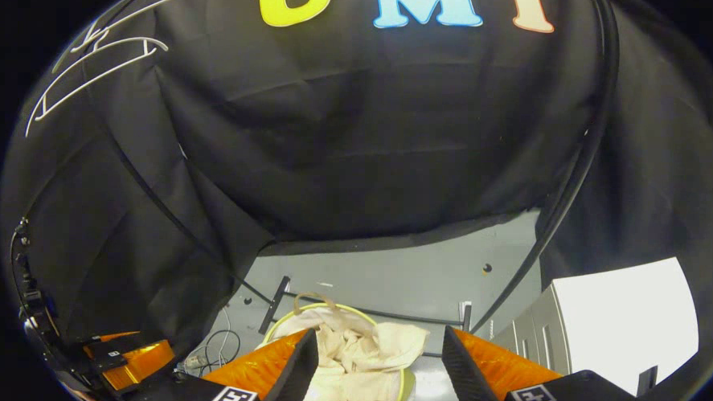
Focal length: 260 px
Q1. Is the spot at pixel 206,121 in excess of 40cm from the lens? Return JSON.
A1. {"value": true}

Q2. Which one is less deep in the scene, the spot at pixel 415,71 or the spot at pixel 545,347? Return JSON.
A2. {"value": "spot at pixel 545,347"}

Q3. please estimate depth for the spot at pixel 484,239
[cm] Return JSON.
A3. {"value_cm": 121.5}

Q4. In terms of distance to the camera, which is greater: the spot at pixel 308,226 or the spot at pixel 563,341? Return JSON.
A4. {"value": "spot at pixel 308,226"}

